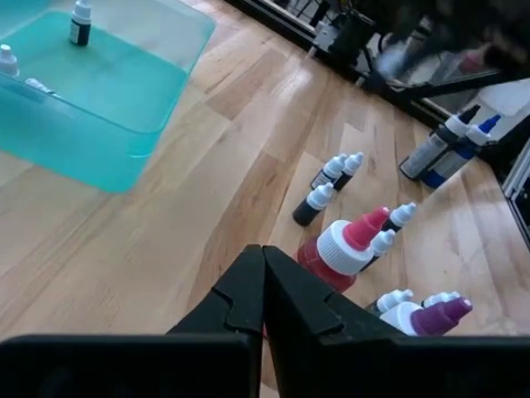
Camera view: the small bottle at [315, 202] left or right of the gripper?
Right
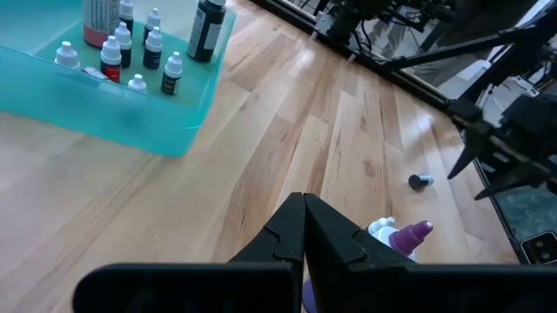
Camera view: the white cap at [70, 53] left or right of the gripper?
Left
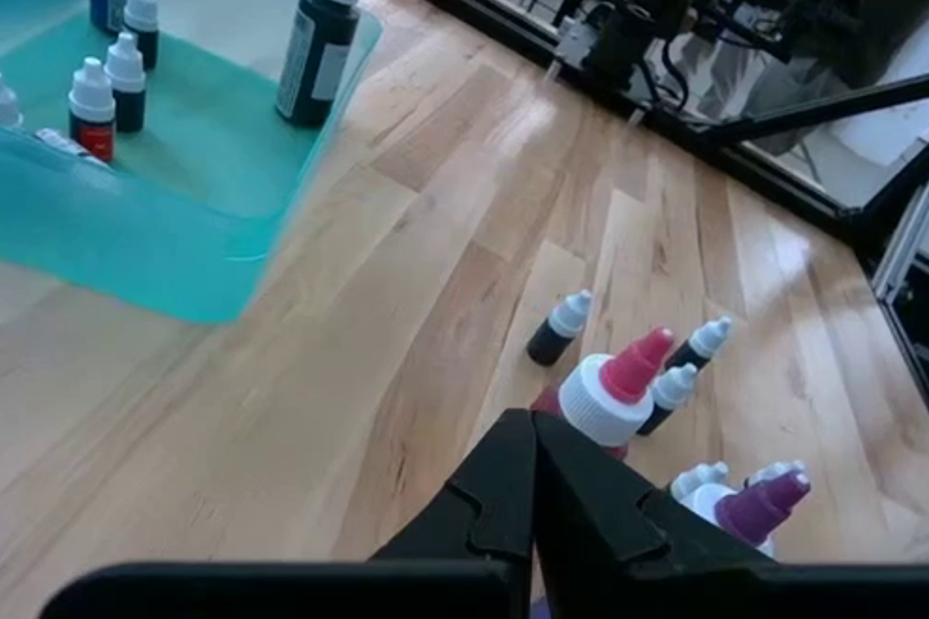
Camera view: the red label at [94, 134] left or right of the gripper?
Left
